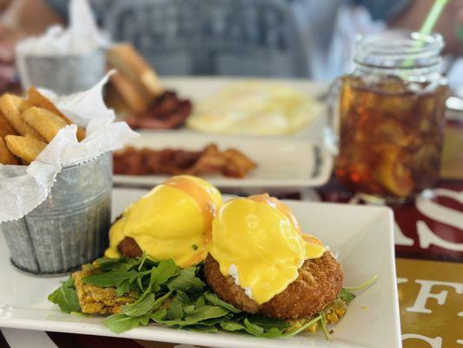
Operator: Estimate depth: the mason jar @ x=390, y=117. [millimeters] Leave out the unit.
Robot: 674
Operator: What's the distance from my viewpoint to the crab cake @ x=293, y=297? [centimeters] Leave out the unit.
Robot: 50.8
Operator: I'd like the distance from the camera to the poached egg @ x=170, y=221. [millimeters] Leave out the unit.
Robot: 549
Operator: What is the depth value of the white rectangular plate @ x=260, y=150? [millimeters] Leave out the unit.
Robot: 784
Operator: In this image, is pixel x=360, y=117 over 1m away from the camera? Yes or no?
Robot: No
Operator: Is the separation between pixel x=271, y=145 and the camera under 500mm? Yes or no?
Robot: No
